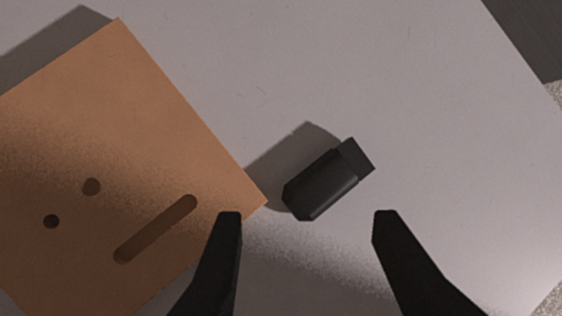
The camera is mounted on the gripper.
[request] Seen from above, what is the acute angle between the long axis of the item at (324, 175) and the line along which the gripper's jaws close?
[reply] About 37 deg.
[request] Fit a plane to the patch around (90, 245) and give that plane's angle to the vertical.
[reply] About 90 deg.
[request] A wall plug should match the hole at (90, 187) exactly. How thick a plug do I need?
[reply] About 0.9 cm.
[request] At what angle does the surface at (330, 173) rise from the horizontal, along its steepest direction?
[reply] About 1 deg.
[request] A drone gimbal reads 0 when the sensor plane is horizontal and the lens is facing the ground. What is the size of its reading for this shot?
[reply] About 11 deg.
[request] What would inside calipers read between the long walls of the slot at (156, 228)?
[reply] About 0.9 cm.
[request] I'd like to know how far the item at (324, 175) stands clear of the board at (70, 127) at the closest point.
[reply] About 0.8 cm.
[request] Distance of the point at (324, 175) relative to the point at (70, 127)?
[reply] About 13.4 cm.
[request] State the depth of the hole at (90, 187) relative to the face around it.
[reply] About 0.5 cm.
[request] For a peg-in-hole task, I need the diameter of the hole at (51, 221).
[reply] About 0.7 cm.
